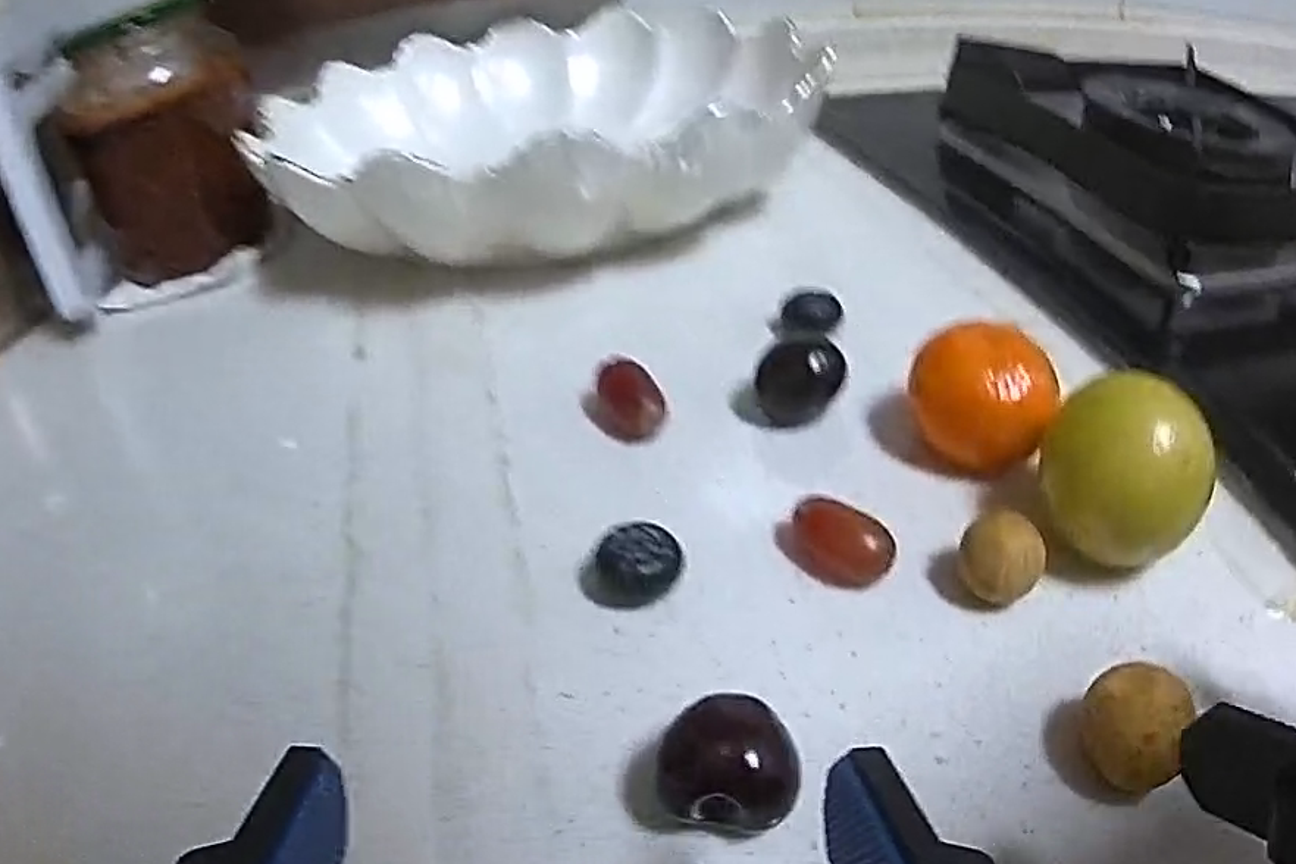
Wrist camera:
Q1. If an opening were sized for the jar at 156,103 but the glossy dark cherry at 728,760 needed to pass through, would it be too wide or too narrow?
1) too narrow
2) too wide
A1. 2)

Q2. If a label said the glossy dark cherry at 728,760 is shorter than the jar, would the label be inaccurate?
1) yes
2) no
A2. 2)

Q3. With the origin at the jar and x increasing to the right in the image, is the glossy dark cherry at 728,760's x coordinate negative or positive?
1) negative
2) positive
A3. 2)

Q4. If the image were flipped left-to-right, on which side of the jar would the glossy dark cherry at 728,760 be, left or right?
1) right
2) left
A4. 2)

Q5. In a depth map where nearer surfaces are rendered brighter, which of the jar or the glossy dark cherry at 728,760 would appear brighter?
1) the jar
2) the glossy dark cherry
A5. 2)

